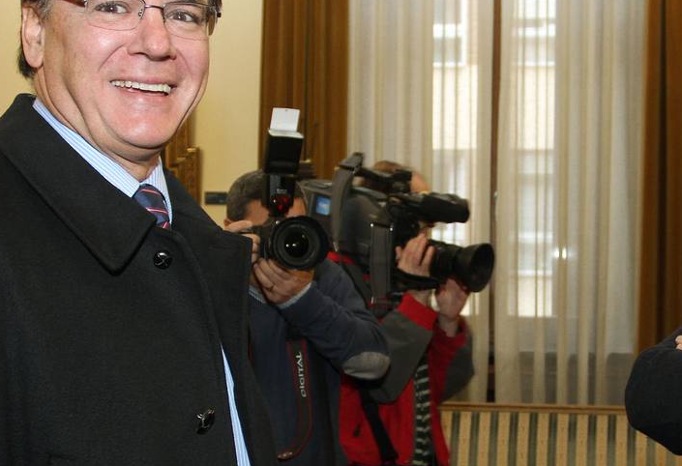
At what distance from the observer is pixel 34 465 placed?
38.2 inches

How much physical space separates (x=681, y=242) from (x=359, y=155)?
7.78 feet

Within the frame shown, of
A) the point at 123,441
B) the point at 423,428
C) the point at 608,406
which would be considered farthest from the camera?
the point at 608,406

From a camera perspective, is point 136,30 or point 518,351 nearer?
point 136,30

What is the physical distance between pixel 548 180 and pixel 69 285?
3853 mm

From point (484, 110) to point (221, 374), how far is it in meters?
3.77

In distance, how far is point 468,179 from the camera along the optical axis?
187 inches

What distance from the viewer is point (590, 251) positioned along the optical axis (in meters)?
4.62

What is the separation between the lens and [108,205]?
109 centimetres

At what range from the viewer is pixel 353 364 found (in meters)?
2.44

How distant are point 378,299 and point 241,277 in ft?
4.46

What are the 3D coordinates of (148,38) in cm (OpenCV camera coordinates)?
(-20, -21, 114)

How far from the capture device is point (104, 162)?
1.16m

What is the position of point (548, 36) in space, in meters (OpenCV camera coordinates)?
(0.95, -0.90, 4.69)

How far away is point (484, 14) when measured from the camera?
474 centimetres

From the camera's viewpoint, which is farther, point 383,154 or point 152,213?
point 383,154

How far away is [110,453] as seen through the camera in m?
0.99

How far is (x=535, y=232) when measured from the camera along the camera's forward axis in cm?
468

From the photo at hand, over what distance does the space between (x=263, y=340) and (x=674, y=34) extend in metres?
2.87

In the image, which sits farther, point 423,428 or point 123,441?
point 423,428

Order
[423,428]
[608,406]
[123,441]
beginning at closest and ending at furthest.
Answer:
[123,441] → [423,428] → [608,406]

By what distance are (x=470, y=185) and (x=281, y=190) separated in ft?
8.43

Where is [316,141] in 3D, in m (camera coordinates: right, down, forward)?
(-0.11, -0.41, 4.74)
